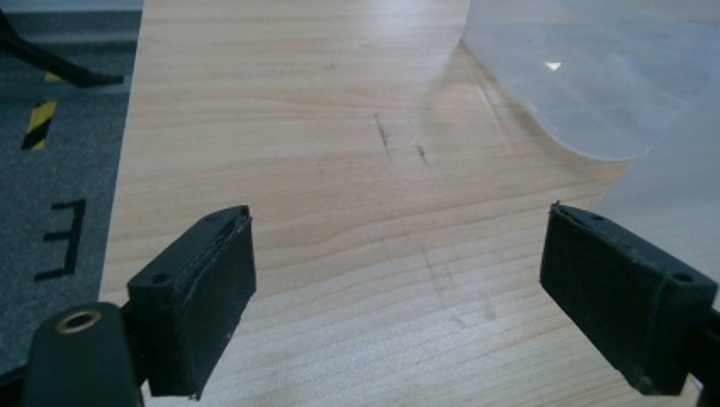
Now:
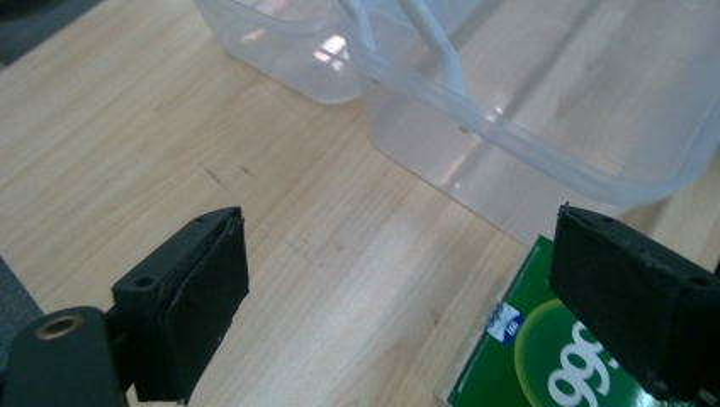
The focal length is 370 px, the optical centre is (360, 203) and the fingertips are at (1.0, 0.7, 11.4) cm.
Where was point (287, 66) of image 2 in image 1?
[526, 91]
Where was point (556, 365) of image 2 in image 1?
out of view
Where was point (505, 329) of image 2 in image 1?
out of view
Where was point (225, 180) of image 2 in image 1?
[392, 146]
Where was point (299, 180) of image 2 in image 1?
[477, 202]
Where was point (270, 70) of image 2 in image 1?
[506, 81]
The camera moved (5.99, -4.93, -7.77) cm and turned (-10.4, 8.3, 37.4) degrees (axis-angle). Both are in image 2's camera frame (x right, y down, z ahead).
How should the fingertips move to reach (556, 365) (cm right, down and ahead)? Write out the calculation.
Same point in image 1: out of view, so can't triangulate
Estimated depth ≈ 14.7 cm
Right of the camera = (x − centre x) × depth ÷ focal length = (556 − 360) × 14.7 ÷ 370 = 7.8 cm
Down from the camera = (y − centre y) × depth ÷ focal length = (365 − 203) × 14.7 ÷ 370 = 6.4 cm
Offset = (right, down, depth) − fingertips = (7.8, 6.4, 14.7) − (1.0, 0.7, 11.4) = (6.8, 5.7, 3.3) cm
Between the fingers? no
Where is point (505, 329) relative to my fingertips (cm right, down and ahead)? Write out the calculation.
Same point in image 1: out of view, so can't triangulate
Estimated depth ≈ 15.5 cm
Right of the camera = (x − centre x) × depth ÷ focal length = (505 − 360) × 15.5 ÷ 370 = 6.1 cm
Down from the camera = (y − centre y) × depth ÷ focal length = (329 − 203) × 15.5 ÷ 370 = 5.3 cm
Offset = (right, down, depth) − fingertips = (6.1, 5.3, 15.5) − (1.0, 0.7, 11.4) = (5.1, 4.6, 4.1) cm
Between the fingers? no
